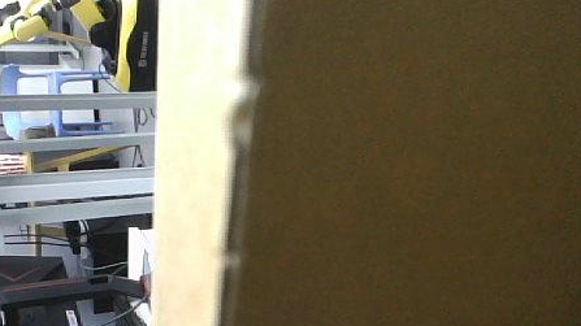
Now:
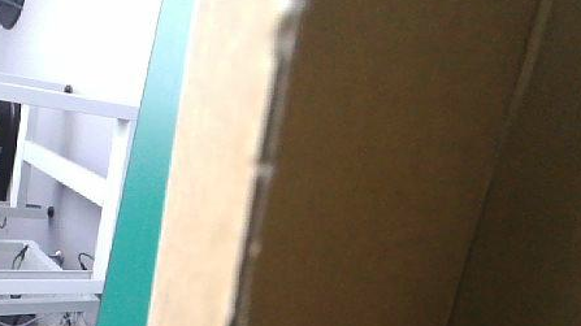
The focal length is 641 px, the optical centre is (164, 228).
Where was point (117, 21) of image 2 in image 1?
out of view
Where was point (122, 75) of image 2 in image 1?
out of view
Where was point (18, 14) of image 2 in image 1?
out of view
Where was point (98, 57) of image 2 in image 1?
out of view
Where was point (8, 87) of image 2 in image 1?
out of view
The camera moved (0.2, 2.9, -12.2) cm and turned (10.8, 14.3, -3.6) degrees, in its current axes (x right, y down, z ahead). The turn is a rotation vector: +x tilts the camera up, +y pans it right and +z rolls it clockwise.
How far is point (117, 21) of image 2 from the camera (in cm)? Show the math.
In image 1: out of view, so can't triangulate
Depth ≈ 249.7 cm
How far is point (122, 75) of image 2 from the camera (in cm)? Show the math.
In image 1: out of view, so can't triangulate
Depth ≈ 243.2 cm
